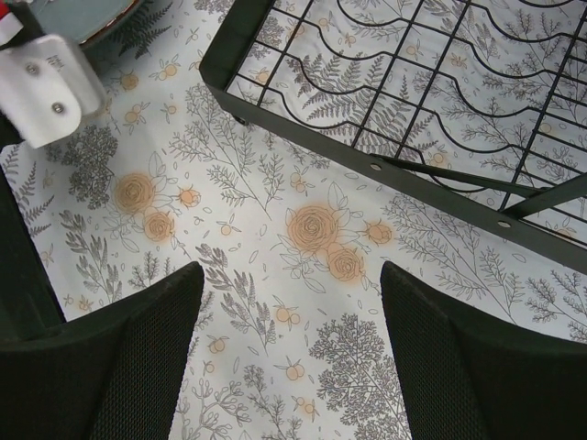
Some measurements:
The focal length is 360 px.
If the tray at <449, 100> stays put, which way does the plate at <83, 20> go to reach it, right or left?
Right
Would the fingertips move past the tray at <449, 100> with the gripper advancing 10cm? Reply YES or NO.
NO
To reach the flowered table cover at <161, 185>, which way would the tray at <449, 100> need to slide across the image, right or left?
Left
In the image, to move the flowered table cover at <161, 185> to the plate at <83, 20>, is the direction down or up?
Up
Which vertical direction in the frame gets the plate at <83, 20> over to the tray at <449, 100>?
Down
